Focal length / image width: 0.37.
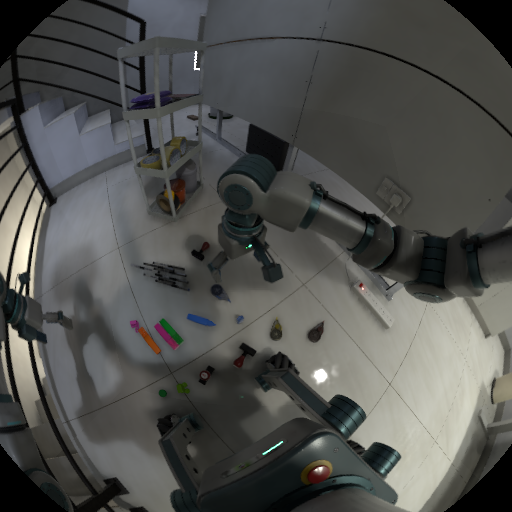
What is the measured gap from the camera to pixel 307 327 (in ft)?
2.161

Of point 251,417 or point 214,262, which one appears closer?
point 214,262

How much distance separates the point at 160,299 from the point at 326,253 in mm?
754

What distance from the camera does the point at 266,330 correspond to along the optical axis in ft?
2.084

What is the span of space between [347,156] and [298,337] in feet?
2.425

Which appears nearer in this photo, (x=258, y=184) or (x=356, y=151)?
(x=258, y=184)

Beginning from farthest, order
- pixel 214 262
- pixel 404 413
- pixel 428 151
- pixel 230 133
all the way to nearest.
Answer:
pixel 230 133
pixel 404 413
pixel 428 151
pixel 214 262

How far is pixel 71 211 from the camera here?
31.84 inches

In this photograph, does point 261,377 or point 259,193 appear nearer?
point 259,193

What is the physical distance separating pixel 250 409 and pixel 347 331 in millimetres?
467

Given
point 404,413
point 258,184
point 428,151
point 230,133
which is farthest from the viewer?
point 230,133

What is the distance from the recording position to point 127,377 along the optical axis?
45.1cm

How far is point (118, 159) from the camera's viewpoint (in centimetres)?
108.7

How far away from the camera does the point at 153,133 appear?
153.3 centimetres

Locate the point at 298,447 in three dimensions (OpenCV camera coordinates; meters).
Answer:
(0.057, 0.255, 0.159)

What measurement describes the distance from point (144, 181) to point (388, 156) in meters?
1.309

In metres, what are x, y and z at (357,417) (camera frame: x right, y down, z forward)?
(0.180, 0.287, 0.219)

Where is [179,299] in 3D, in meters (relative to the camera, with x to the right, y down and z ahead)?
(-0.281, 0.160, 0.652)

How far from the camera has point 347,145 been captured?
24.73 inches

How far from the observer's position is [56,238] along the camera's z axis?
0.683 metres

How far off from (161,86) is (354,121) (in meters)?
3.055

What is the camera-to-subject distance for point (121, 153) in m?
1.070

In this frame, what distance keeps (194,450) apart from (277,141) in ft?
5.086
